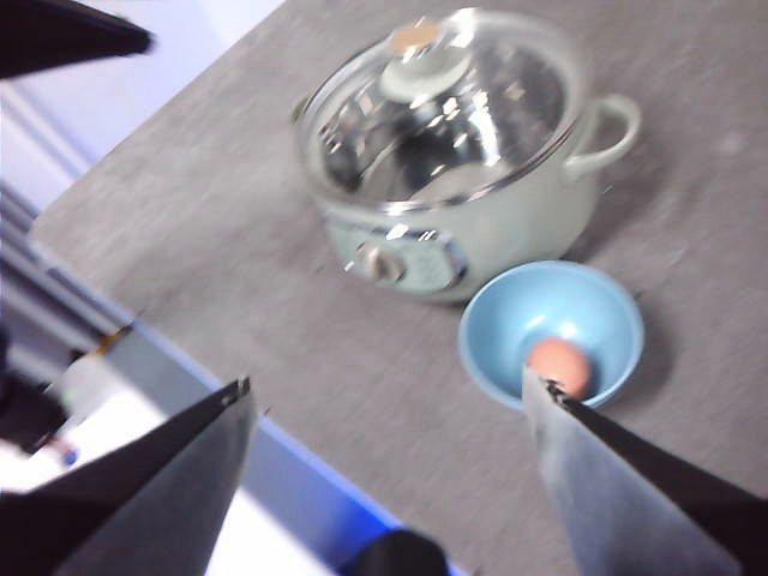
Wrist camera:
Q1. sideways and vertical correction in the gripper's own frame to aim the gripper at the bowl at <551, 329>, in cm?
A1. 12.4 cm to the right / 11.2 cm down

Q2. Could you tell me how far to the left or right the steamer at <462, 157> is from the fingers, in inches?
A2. 2.7 in to the right

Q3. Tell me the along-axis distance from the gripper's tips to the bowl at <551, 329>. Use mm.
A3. about 267 mm

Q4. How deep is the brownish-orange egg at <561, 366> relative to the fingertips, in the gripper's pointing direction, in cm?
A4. about 21.6 cm

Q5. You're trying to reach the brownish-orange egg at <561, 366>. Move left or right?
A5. right

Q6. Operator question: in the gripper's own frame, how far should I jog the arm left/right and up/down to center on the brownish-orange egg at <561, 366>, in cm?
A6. 11.7 cm to the right / 11.7 cm down

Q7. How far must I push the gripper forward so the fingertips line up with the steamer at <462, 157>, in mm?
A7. about 431 mm

